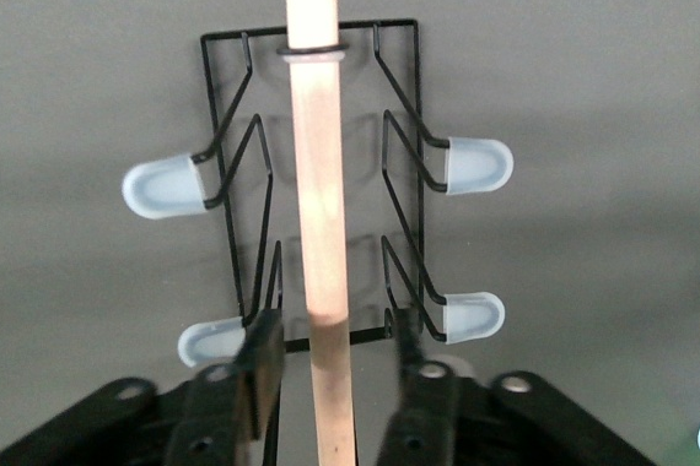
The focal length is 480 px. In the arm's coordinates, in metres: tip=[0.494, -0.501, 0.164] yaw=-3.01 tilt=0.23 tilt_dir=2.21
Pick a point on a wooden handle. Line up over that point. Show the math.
Wooden handle: at (311, 11)
Where the gripper would land: (338, 356)
Gap right in the image ≈ -0.003 m
Gap up in the image ≈ 0.113 m
Image right, in the arm's axes = (cos(yaw), sin(yaw)) = (cos(-3.01), sin(-3.01)) = (-0.991, -0.131)
Image up, in the arm's axes = (-sin(yaw), cos(yaw)) = (0.131, -0.991)
Move = gap right × image right + gap up × image up = -0.003 × (-0.991, -0.131) + 0.113 × (0.131, -0.991) = (0.018, -0.112) m
Goal = tip + move = (0.494, -0.501) + (0.018, -0.112) = (0.512, -0.613) m
Length of the move = √(0.018² + (-0.112)²) = 0.113 m
Lined up before moving (within 0.02 m)? 0.113 ≥ 0.02, so no
